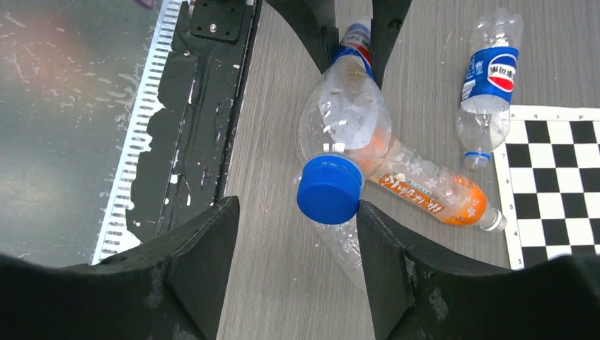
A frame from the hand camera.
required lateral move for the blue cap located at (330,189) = right
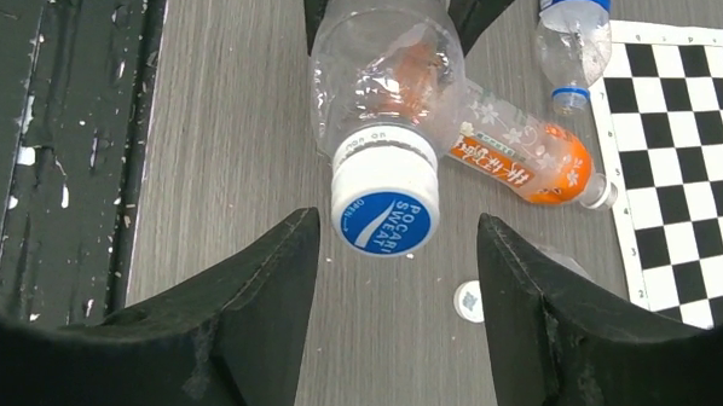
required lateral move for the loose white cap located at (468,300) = right
